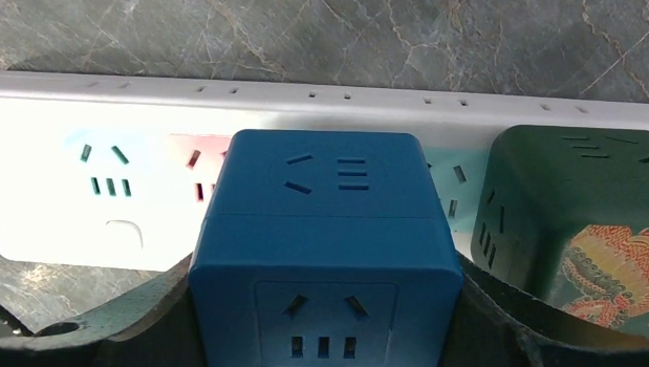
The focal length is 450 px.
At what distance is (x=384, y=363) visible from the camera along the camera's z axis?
10.9cm

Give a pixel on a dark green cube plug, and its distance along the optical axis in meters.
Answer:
(623,223), 0.105 meters

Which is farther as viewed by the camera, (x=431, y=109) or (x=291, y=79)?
(x=291, y=79)

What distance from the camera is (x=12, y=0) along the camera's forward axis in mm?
178

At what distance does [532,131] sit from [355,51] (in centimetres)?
7.1

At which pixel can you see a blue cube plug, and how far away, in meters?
(329, 255), 0.097 meters

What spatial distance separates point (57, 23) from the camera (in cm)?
18.0

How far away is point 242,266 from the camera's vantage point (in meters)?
0.095

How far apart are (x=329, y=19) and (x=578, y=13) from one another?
0.089 meters

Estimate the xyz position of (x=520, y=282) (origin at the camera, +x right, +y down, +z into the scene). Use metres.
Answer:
(0.053, 0.027, 0.121)

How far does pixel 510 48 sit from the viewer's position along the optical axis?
16.9 cm

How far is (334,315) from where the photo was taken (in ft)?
0.334

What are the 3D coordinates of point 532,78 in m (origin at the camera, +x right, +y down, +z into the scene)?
(0.080, -0.040, 0.173)

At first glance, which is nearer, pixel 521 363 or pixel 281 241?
pixel 521 363

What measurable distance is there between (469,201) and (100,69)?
0.156m

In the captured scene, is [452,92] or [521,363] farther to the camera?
[452,92]

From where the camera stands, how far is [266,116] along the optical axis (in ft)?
0.521

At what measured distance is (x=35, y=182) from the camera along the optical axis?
168 millimetres

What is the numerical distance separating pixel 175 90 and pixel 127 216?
0.056m
